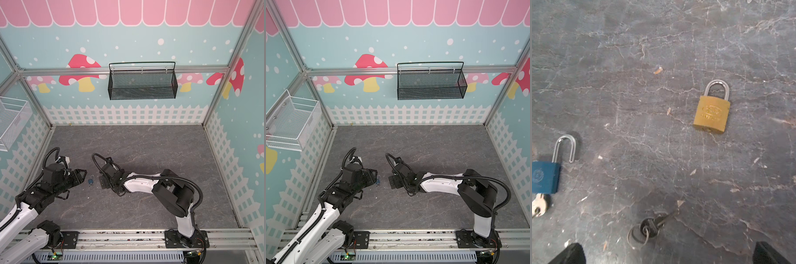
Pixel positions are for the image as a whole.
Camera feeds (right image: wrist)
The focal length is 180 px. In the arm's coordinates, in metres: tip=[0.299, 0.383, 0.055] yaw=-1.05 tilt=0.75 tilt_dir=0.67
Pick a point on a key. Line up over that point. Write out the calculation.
Key: at (652, 223)
Spot straight below the gripper: (675, 241)
Offset right in the picture ≈ -0.017 m
Offset up in the picture ≈ 0.012 m
Picture right, in the arm's axes = (cos(yaw), sin(yaw)) = (cos(-1.05), sin(-1.05)) = (0.498, -0.867)
Picture up, in the arm's axes = (-sin(yaw), cos(yaw)) = (0.867, 0.498)
Move = offset right × picture right + offset up × picture up = -0.017 × (0.498, -0.867) + 0.012 × (0.867, 0.498) = (0.002, 0.021) m
Target = tip + move = (0.299, 0.383) + (0.002, 0.021) = (0.301, 0.404) m
Length of the move = √(0.002² + 0.021²) = 0.021 m
Lined up to begin with (within 0.02 m)? 0.021 ≥ 0.02, so no
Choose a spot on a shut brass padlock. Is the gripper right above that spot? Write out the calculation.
Shut brass padlock: at (712, 114)
Spot straight below the gripper: (675, 241)
Offset right in the picture ≈ 0.032 m
Offset up in the picture ≈ 0.088 m
Picture right, in the arm's axes = (cos(yaw), sin(yaw)) = (cos(-1.05), sin(-1.05)) = (0.498, -0.867)
Picture up, in the arm's axes = (-sin(yaw), cos(yaw)) = (0.867, 0.498)
Move = offset right × picture right + offset up × picture up = 0.032 × (0.498, -0.867) + 0.088 × (0.867, 0.498) = (0.092, 0.016) m
Target = tip + move = (0.299, 0.383) + (0.092, 0.016) = (0.391, 0.399) m
Length of the move = √(0.092² + 0.016²) = 0.093 m
Lined up (within 0.02 m)? 0.093 ≥ 0.02, so no
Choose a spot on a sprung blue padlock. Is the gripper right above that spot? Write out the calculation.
Sprung blue padlock: at (542, 178)
Spot straight below the gripper: (675, 241)
Offset right in the picture ≈ -0.108 m
Offset up in the picture ≈ 0.046 m
Picture right, in the arm's axes = (cos(yaw), sin(yaw)) = (cos(-1.05), sin(-1.05)) = (0.498, -0.867)
Picture up, in the arm's axes = (-sin(yaw), cos(yaw)) = (0.867, 0.498)
Move = offset right × picture right + offset up × picture up = -0.108 × (0.498, -0.867) + 0.046 × (0.867, 0.498) = (-0.014, 0.117) m
Target = tip + move = (0.299, 0.383) + (-0.014, 0.117) = (0.285, 0.500) m
Length of the move = √((-0.014)² + 0.117²) = 0.118 m
Lined up (within 0.02 m)? 0.118 ≥ 0.02, so no
